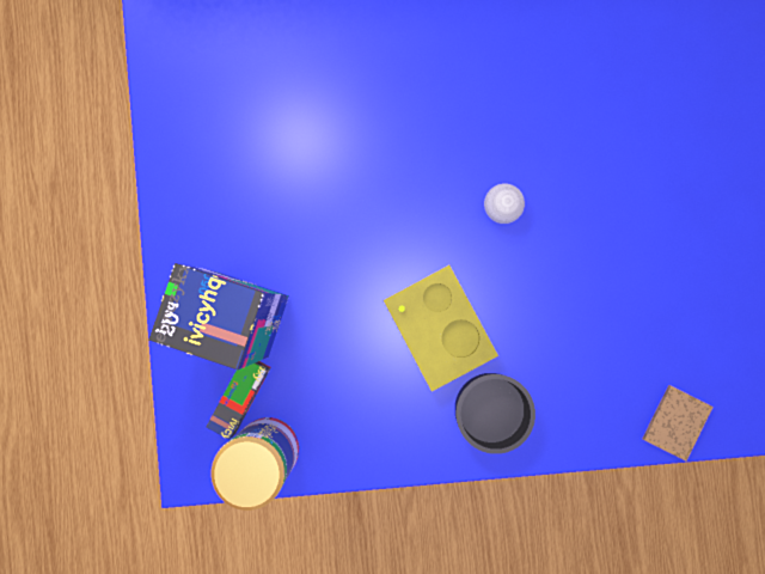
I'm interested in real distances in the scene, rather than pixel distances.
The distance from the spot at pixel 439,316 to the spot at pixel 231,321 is 0.230 meters.
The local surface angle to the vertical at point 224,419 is 90°.
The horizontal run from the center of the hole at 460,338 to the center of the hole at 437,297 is 0.048 meters.
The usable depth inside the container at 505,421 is 0.029 meters.
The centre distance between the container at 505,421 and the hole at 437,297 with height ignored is 0.132 meters.
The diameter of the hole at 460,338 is 0.039 meters.
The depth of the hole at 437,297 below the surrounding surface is 0.005 meters.
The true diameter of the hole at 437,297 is 0.030 meters.
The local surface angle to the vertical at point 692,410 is 90°.
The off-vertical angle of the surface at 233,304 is 90°.
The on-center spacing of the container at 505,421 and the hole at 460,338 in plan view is 0.084 meters.
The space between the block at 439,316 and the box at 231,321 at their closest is 0.100 meters.
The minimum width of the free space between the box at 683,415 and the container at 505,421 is 0.124 meters.
